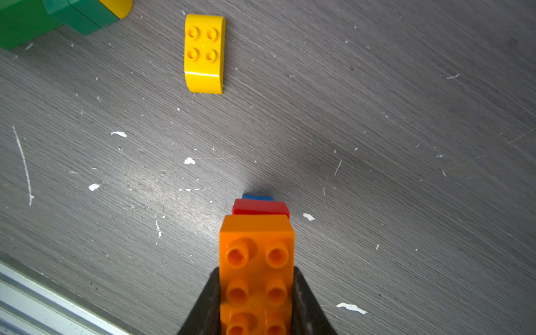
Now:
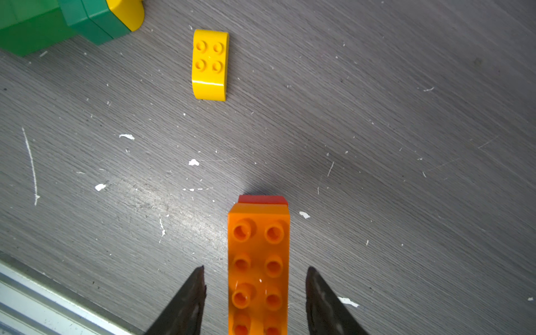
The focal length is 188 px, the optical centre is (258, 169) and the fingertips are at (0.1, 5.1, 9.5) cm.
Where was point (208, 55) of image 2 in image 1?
[201, 43]
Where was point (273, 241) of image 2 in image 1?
[275, 265]
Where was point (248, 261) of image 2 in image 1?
[245, 290]
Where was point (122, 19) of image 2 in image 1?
[108, 5]
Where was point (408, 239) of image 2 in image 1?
[424, 243]
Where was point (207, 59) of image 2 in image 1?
[200, 47]
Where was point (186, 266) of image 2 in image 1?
[183, 269]
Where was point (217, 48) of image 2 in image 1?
[211, 35]
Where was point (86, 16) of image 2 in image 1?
[67, 3]
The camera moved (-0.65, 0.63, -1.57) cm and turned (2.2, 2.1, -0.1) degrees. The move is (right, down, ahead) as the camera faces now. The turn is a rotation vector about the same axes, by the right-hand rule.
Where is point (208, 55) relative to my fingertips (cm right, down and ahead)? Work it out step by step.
In image 1: (201, 43)
Lens distortion: small
Corrected for the turn = (201, 43) rotated by (-2.2, -2.1, 0.1) degrees = (195, 52)
Parallax in x = 195 - 208 = -13 px
Pixels from centre = 195 - 258 = -63 px
Depth = (focal length × move right - pixels from centre × move ahead) / parallax = (188 × (-0.65) - (-63) × (-1.57)) / (-13) = (-122.2 - 98.91) / (-13) = -221.11 / (-13) = 17.0 cm
Right of the camera ≈ -4.6 cm
Down from the camera ≈ -9.6 cm
From the fingertips = (right, down, depth) - fingertips = (-4.6, -9.6, 17.0) - (0.1, 5.1, 9.5) = (-4.7, -14.7, 7.5) cm
Between the fingers? no
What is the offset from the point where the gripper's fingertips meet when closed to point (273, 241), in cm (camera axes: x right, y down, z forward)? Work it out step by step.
In image 1: (275, 265)
Lens distortion: small
Corrected for the turn = (275, 265) rotated by (-2.2, -2.1, 0.1) degrees = (268, 274)
Parallax in y = 274 - 241 = 33 px
Pixels from centre = 274 - 169 = 105 px
Depth = (focal length × move down - pixels from centre × move ahead) / parallax = (188 × 0.63 - 105 × (-1.57)) / 33 = (118.44 - (-164.85)) / 33 = 283.29 / 33 = 8.6 cm
Right of the camera ≈ 0.7 cm
Down from the camera ≈ 3.1 cm
From the fingertips = (right, down, depth) - fingertips = (0.7, 3.1, 8.6) - (0.1, 5.1, 9.5) = (0.6, -2.0, -0.9) cm
Between the fingers? no
